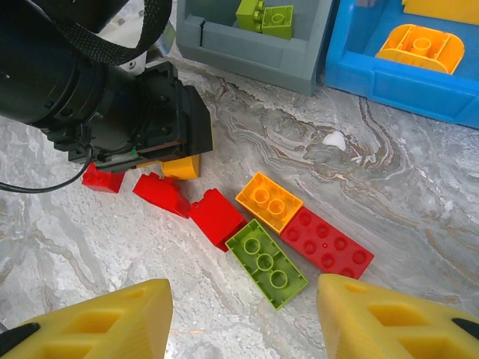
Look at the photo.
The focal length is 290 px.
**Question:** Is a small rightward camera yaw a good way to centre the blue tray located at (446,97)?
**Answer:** yes

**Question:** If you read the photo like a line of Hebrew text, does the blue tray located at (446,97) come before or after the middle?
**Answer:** before

